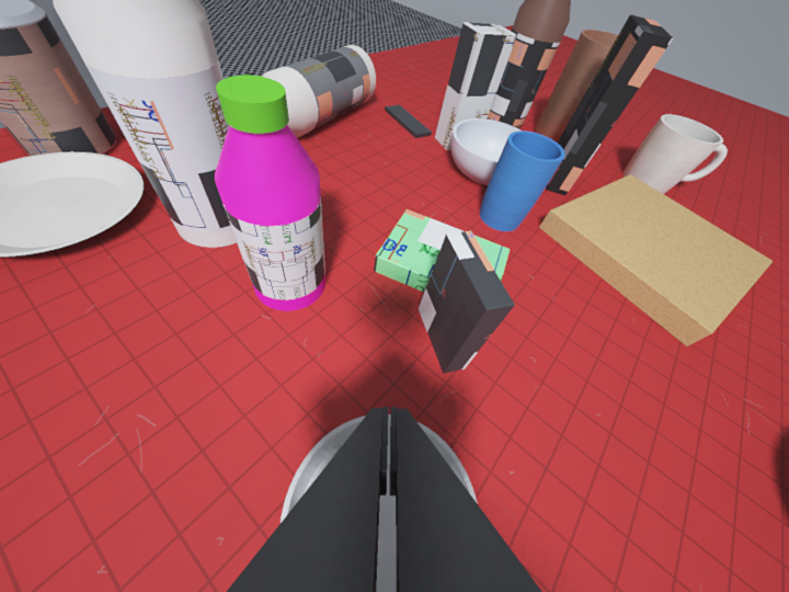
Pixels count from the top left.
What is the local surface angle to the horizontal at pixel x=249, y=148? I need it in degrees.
62
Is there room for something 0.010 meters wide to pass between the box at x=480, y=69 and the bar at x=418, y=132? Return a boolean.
False
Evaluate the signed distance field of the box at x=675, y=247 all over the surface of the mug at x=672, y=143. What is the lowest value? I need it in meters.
0.035
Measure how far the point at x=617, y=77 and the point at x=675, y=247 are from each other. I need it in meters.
0.180
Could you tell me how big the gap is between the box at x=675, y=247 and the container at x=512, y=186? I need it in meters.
0.021
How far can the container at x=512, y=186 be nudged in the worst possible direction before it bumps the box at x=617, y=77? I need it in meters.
0.076
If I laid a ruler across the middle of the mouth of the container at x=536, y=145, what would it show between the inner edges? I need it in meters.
0.047
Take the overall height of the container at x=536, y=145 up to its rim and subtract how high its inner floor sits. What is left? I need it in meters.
0.079
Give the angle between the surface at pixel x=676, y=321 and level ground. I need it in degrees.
90
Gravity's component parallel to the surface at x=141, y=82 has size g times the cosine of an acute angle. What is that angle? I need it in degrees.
1
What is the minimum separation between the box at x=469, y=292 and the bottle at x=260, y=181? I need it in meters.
0.081
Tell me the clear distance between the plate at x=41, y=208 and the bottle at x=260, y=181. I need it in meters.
0.116
